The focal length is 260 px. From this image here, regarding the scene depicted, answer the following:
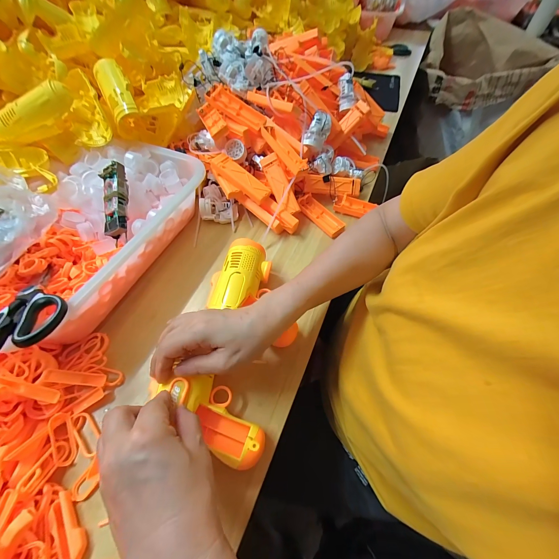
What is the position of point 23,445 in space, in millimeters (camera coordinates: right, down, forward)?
(-261, 169, 266)

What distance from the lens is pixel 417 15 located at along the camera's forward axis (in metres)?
1.02

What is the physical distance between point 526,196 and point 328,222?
31.5 cm

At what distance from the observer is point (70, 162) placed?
1.488 ft

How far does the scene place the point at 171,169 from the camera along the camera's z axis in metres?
0.45

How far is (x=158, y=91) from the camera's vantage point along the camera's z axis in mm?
470

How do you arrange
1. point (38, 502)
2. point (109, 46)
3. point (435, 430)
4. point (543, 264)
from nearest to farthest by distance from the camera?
point (543, 264) < point (435, 430) < point (38, 502) < point (109, 46)

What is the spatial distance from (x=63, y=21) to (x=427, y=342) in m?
0.80

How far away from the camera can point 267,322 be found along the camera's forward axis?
26.0cm

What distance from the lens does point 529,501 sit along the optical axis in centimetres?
13.0

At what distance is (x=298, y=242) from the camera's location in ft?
1.51

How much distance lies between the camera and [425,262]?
22.7cm

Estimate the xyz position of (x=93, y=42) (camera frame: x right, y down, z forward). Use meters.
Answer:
(-0.331, -0.421, 0.464)

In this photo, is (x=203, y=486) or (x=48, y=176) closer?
(x=203, y=486)

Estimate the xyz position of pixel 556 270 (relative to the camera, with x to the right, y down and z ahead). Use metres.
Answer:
(0.163, -0.005, 0.153)

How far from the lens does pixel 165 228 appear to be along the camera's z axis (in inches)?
16.22

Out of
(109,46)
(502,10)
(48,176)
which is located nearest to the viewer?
(48,176)

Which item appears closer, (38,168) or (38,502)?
(38,502)

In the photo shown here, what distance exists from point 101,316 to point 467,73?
1.58 metres

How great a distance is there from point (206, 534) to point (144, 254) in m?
0.34

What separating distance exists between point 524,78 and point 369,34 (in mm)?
574

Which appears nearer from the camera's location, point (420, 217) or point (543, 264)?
point (543, 264)

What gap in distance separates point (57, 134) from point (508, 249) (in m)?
0.62
